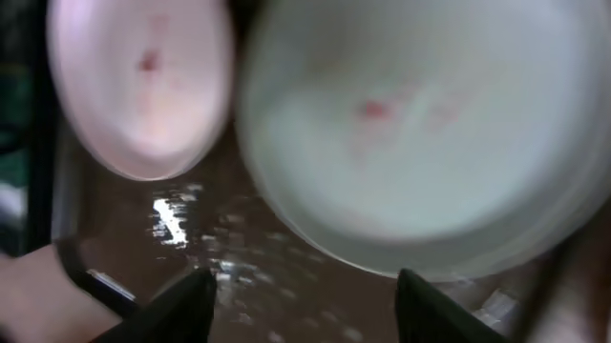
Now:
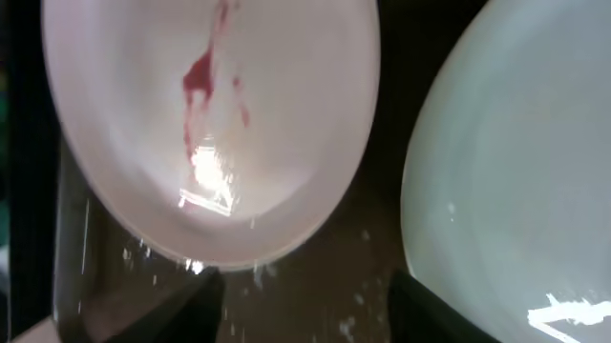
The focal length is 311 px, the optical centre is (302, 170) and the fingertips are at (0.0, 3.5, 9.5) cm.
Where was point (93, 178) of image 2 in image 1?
[85, 131]
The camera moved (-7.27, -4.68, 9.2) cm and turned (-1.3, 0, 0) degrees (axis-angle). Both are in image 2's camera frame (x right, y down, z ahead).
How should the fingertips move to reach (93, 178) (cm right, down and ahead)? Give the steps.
Same point in image 1: (85, 131)
Lens distortion: small
Corrected for the turn = (85, 131) rotated by (1.3, 0, 0) degrees = (84, 124)
Disparity in y = 124 − 178 = -54 px
Pixels from centre = 124 − 170 = -46 px
Depth = (focal length × move down − pixels from centre × move ahead) ÷ disparity = (311 × (-4.68) − (-46) × 9.2) ÷ (-54) = (-1455.48 − (-423.2)) ÷ (-54) = -1032.28 ÷ (-54) = 19.1 cm
Right of the camera ≈ -13.1 cm
Down from the camera ≈ 0.5 cm
From the fingertips = (right, down, depth) − fingertips = (-13.1, 0.5, 19.1) − (0.0, 3.5, 9.5) = (-13.1, -3.0, 9.6) cm
If I closed now, would that point be between the fingertips? no
